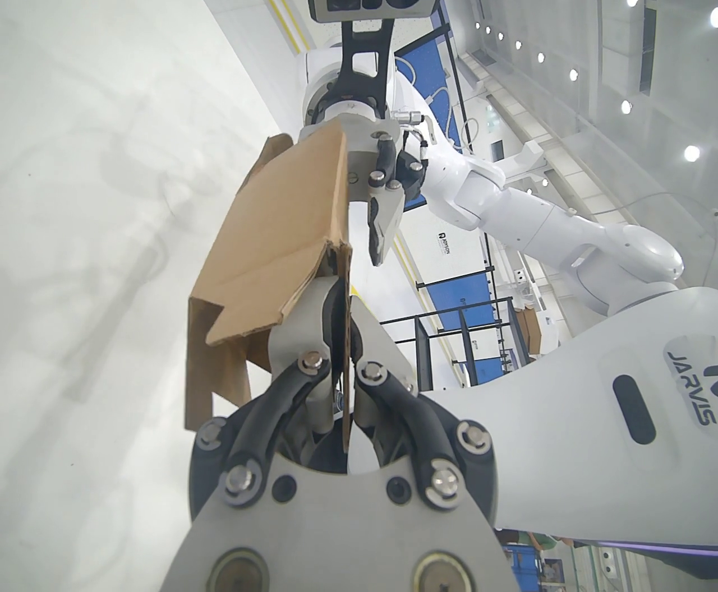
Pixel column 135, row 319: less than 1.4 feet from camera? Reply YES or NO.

YES.

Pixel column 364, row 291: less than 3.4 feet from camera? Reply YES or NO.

NO.

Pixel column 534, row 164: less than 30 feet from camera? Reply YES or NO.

YES.

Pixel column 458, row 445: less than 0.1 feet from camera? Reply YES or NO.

NO.

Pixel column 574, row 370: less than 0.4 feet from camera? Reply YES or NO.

NO.

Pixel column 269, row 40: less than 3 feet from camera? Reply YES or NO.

NO.

